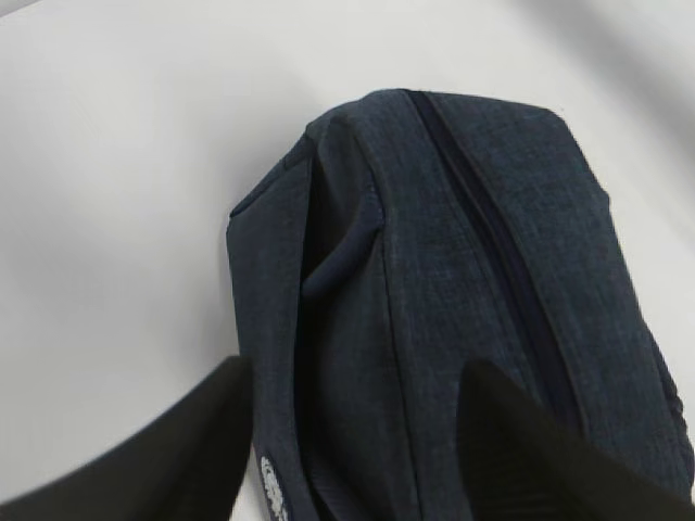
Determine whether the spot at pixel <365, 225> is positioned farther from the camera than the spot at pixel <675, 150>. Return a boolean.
false
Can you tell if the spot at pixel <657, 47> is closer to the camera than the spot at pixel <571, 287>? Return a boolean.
false
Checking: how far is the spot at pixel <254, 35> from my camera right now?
About 0.414 meters.
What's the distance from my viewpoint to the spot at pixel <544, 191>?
It's 0.185 meters away.
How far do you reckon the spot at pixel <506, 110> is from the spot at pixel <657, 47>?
Close to 0.372 meters.
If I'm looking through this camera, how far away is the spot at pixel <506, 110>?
0.209 meters or so.
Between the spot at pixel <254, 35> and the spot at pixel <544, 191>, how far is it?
Around 0.303 meters, point to point.
